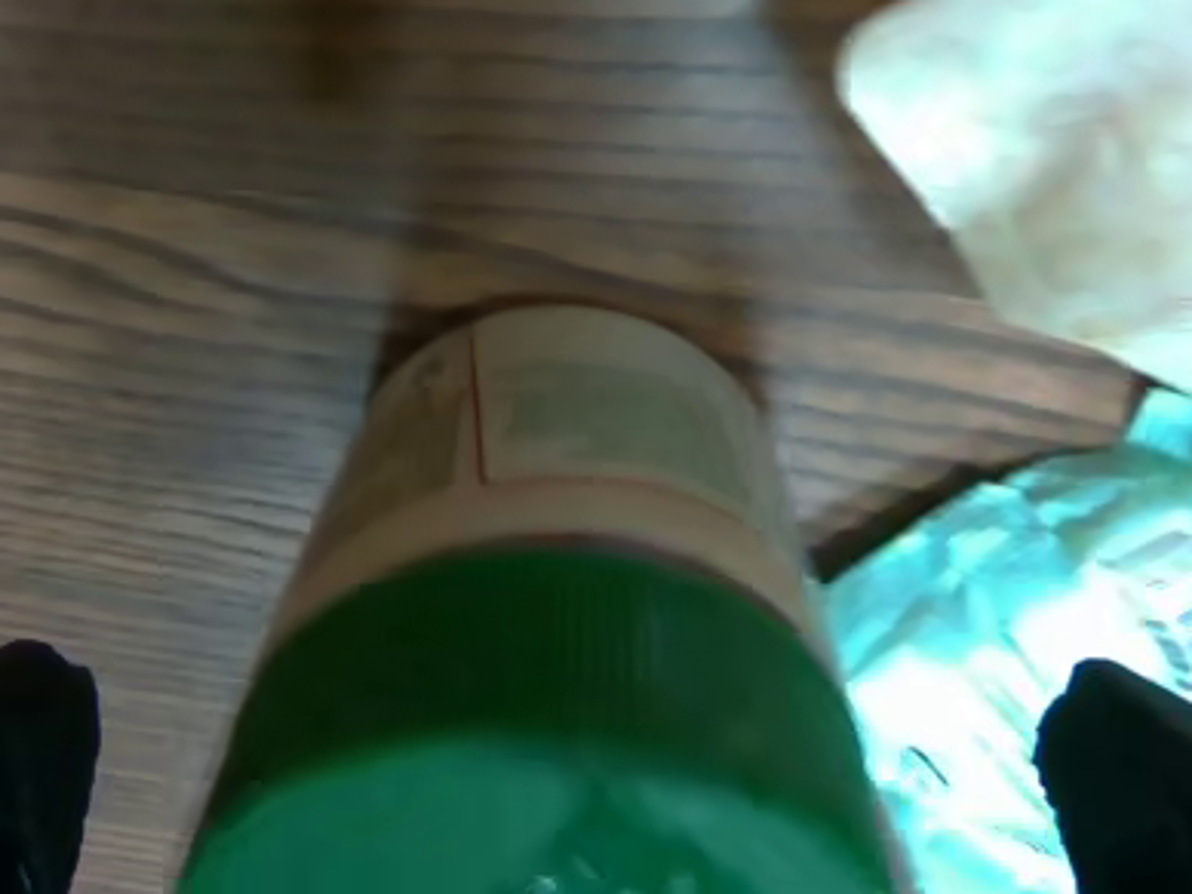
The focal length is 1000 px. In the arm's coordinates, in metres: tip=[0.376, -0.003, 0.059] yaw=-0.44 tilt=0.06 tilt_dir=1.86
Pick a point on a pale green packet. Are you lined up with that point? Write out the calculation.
Pale green packet: at (1098, 560)
Going straight down, the gripper lands at: (550, 705)
Offset right in the image ≈ 0.076 m
Offset up in the image ≈ -0.013 m (measured parallel to the ground, though from here the point appears above the landing spot)
Image right, in the arm's axes = (cos(yaw), sin(yaw)) = (cos(-0.44), sin(-0.44)) = (0.905, -0.426)
Image up, in the arm's axes = (-sin(yaw), cos(yaw)) = (0.426, 0.905)
Move = offset right × image right + offset up × image up = 0.076 × (0.905, -0.426) + (-0.013) × (0.426, 0.905) = (0.063, -0.044) m
New position = tip + move = (0.376, -0.003) + (0.063, -0.044) = (0.439, -0.047) m
Distance to move = √(0.063² + (-0.044)²) = 0.077 m
Lined up (within 0.02 m)? 0.077 ≥ 0.02, so no
